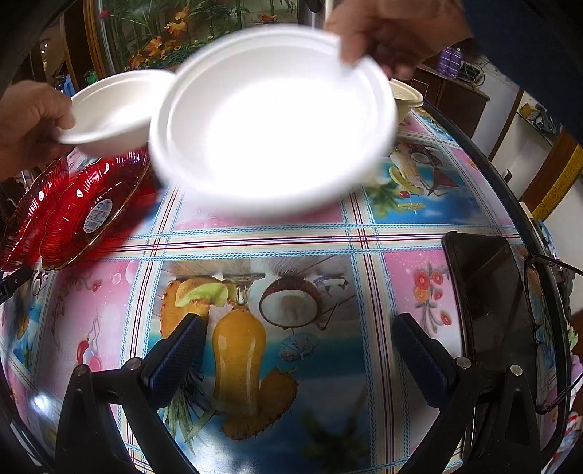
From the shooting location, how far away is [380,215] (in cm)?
15.4

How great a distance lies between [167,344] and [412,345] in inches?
4.16

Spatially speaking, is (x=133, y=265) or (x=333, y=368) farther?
(x=133, y=265)

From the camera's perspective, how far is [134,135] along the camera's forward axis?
173mm

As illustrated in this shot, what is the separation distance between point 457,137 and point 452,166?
0.10m

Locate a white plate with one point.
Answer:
(273, 119)

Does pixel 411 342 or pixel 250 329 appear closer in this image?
pixel 411 342

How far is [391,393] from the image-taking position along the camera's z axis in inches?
3.62

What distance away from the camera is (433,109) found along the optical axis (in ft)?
0.92

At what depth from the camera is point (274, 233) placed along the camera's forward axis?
0.14m

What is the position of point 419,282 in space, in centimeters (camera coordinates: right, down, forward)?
(7.7, 2.0, 12.5)

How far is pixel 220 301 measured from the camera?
0.395ft

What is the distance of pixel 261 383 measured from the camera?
0.10 metres

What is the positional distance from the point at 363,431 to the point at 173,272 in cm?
14.5

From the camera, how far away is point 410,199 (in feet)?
0.54

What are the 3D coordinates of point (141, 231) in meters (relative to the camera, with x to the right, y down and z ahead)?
(-0.126, -0.016, 0.149)

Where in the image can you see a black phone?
(492, 291)

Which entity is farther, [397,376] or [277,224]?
[277,224]

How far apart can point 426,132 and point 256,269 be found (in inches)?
11.06
